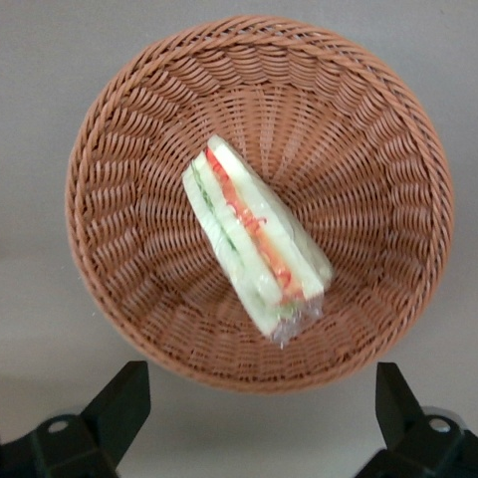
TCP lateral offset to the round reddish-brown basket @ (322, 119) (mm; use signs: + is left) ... -35
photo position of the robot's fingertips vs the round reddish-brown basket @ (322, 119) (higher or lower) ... lower
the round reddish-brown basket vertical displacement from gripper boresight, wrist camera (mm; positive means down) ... -126
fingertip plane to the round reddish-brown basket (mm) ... 167
